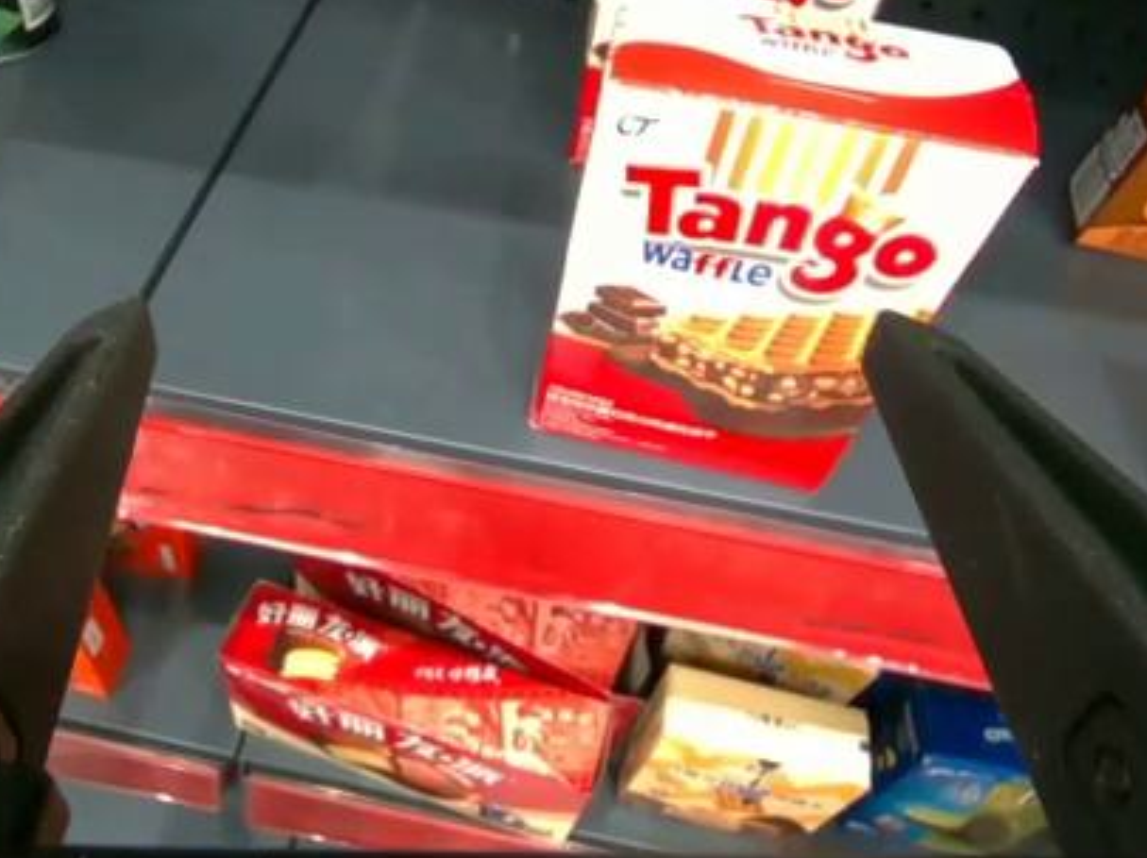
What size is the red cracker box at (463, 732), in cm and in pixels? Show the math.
Real size ≈ 24.6 cm
Edge pixels: (223, 647), (594, 779)
Size in the image = sqrt((594 - 223)^2 + (779 - 647)^2) = 394 px
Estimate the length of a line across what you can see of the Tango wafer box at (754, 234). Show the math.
Real size ≈ 9.8 cm
Edge pixels: (582, 196), (955, 280)
Size in the image = sqrt((955 - 582)^2 + (280 - 196)^2) = 382 px
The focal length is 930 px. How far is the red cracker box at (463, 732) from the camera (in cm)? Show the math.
Distance from the camera = focal length * real size / size in the image = 930 * 24.6 / 394 = 58.1 cm
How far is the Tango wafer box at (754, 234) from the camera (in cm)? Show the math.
Distance from the camera = focal length * real size / size in the image = 930 * 9.8 / 382 = 23.9 cm
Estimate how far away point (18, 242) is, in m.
0.368
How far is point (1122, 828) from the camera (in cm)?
7.8
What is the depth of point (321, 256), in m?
0.375
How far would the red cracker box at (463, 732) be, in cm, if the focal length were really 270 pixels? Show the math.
Distance from the camera = focal length * real size / size in the image = 270 * 24.6 / 394 = 16.9 cm
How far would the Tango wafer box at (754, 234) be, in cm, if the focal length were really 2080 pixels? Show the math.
Distance from the camera = focal length * real size / size in the image = 2080 * 9.8 / 382 = 53.4 cm
